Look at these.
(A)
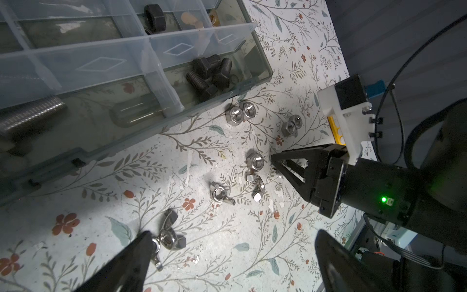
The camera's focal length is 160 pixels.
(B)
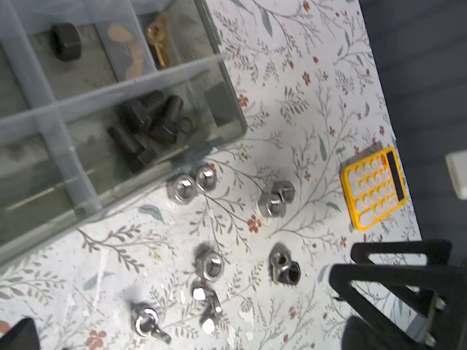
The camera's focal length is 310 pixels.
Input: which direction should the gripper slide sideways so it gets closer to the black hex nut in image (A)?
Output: left
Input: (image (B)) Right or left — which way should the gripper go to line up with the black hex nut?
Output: left
